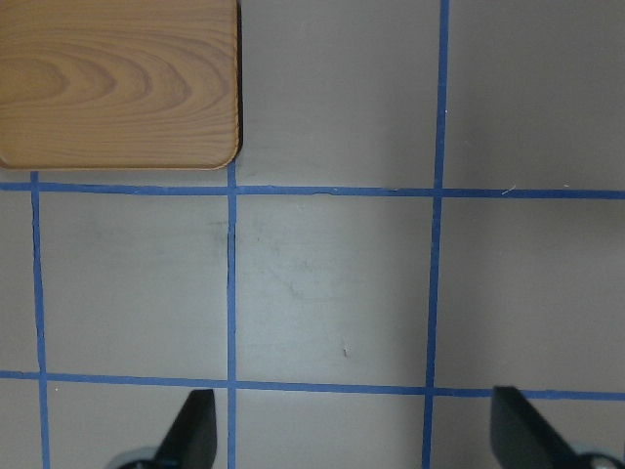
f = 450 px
Using depth, how far is pixel (100, 257) from pixel (423, 365)? Answer in inches. Round it.
Answer:
16
how far away is pixel (100, 257) from the camera in this shot
Answer in inches. Round it.
Answer:
22
Please report the distance between the lens and pixel (233, 291). Answer in inches. Round it.
Answer:
21
What is the distance between the camera and pixel (274, 127)? Answer in inches. Round it.
Answer:
21
Pixel (217, 245) — depth? Answer in inches. Round it.
Answer:
21
